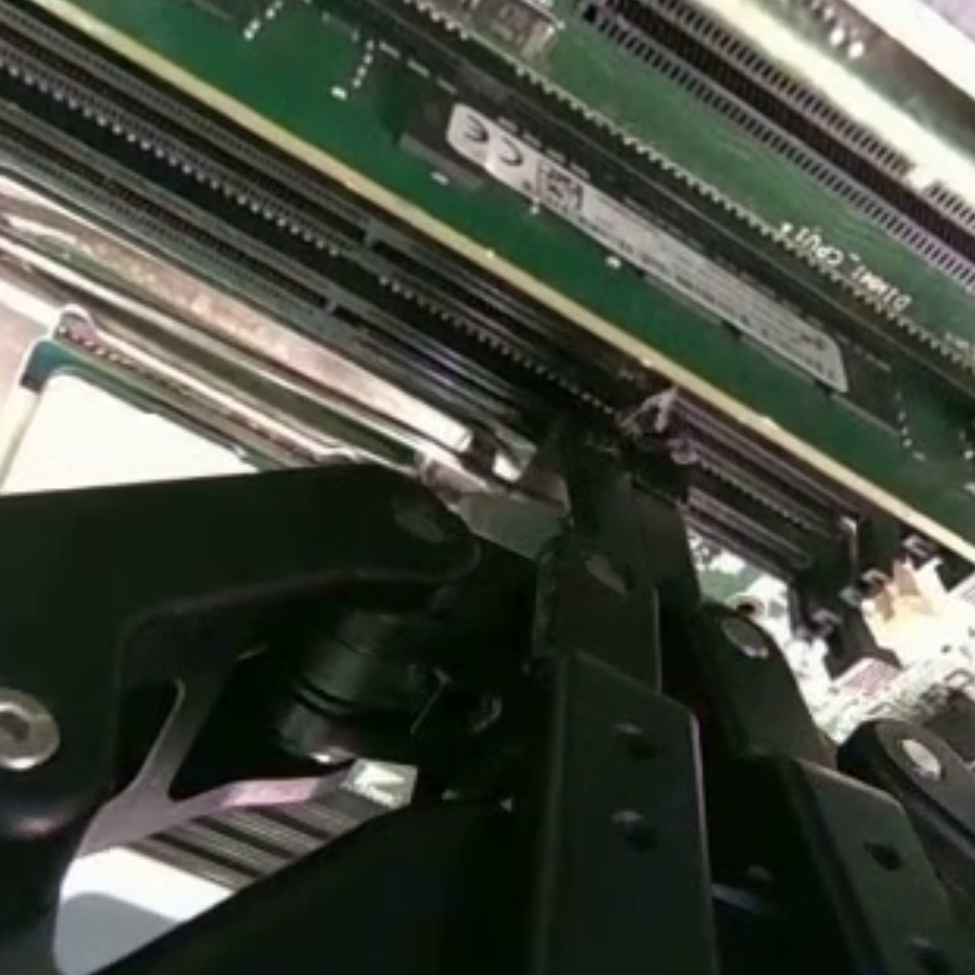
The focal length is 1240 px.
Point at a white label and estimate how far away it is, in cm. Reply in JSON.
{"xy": [481, 139], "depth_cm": 11.5}
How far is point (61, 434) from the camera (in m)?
0.16
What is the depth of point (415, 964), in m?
0.07
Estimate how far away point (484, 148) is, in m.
0.11
